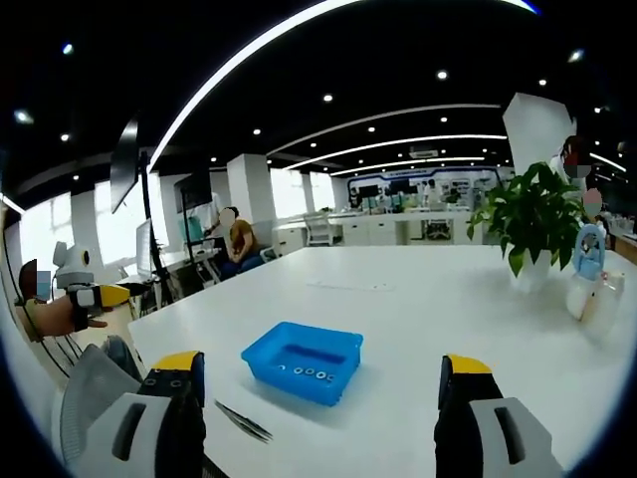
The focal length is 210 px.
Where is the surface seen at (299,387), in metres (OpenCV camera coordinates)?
(-0.031, 0.184, 0.246)

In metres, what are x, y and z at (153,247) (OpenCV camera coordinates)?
(-0.801, -0.032, 0.770)

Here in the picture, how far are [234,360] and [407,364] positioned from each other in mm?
319

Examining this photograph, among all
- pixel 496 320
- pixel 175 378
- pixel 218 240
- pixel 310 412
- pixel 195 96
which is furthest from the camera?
pixel 218 240

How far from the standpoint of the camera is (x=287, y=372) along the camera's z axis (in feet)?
0.817

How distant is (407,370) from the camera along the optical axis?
27.3 cm

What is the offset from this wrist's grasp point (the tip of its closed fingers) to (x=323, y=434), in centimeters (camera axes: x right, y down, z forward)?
(-0.1, 16.0, 6.2)

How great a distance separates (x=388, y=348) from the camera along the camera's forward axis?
1.116ft

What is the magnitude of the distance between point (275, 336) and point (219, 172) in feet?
16.943

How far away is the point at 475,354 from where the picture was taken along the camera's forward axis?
0.255 meters

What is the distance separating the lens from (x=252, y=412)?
0.740 ft

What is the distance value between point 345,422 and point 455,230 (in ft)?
8.689

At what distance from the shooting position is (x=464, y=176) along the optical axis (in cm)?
451.4

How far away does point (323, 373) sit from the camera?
0.969 feet

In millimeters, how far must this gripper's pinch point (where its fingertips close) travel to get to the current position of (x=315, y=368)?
228

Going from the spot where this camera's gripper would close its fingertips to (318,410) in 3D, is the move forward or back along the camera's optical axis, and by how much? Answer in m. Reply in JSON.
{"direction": "forward", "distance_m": 0.103}

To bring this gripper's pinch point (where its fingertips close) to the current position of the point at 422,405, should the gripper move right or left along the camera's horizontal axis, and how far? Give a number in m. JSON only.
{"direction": "right", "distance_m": 0.129}

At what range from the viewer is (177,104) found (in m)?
1.649

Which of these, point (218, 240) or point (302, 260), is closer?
point (302, 260)

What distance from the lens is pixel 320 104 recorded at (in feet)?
8.685

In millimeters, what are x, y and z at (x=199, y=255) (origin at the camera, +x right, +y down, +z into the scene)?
(-1309, 13, 1990)

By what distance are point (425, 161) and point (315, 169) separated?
3103 millimetres

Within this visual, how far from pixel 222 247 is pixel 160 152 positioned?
1.994 meters

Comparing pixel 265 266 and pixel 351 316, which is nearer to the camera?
pixel 351 316

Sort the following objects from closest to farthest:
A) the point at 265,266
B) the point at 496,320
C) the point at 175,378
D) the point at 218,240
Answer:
the point at 175,378 → the point at 496,320 → the point at 265,266 → the point at 218,240

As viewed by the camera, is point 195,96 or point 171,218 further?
point 171,218

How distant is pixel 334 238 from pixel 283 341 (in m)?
2.912
